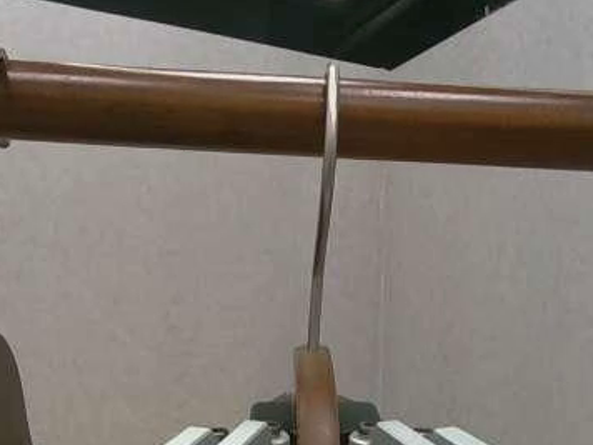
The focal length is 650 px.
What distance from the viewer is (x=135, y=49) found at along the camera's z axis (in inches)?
84.10

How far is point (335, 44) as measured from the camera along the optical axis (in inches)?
237.06

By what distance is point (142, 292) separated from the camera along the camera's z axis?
2.05m

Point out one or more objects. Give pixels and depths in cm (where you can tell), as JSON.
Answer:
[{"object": "bar", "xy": [453, 127], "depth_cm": 20.5}, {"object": "wooden hanger", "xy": [315, 405]}]

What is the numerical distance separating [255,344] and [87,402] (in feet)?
1.87

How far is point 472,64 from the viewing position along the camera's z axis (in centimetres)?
196.5

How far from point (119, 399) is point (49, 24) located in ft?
3.93

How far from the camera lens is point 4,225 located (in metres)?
1.90

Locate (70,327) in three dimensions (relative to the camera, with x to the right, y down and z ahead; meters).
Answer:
(-0.687, 0.320, 1.952)

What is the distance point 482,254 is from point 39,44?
1485mm

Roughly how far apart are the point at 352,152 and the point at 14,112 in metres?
0.11

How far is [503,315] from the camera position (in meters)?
1.78

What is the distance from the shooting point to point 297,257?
225.6 centimetres

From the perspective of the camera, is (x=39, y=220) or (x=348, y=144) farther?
(x=39, y=220)

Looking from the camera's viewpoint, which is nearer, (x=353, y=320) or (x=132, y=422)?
(x=132, y=422)

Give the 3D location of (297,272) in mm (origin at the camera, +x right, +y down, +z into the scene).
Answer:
(3, 175, 2254)

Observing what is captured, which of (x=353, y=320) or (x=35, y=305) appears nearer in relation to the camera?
(x=35, y=305)

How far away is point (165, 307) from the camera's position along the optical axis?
207.2 cm
